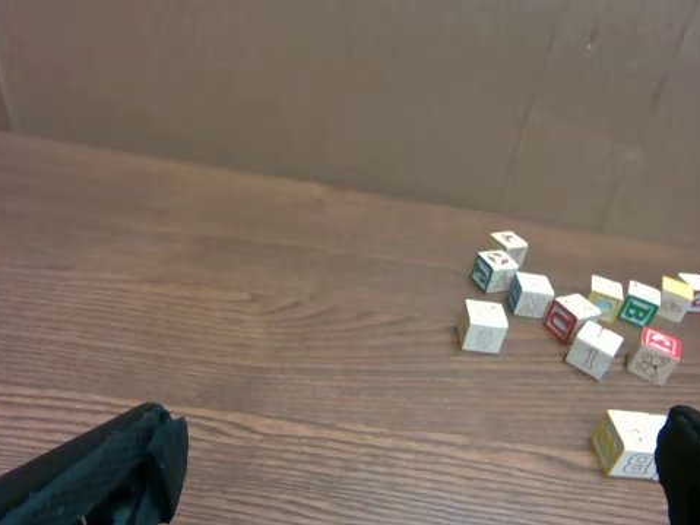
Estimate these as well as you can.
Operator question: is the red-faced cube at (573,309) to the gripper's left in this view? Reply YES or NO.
NO.
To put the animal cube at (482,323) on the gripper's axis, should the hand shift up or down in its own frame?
Down.
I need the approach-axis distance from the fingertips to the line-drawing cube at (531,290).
29.3cm.
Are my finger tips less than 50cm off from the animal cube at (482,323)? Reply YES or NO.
YES.
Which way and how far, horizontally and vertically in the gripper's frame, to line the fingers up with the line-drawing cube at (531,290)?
Right by 11.0cm, down by 13.1cm.
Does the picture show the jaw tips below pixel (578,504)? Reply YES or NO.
NO.
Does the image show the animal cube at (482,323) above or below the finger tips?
Above.
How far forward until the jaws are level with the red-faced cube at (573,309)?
27.3cm.
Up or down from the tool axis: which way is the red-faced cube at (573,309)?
Down.
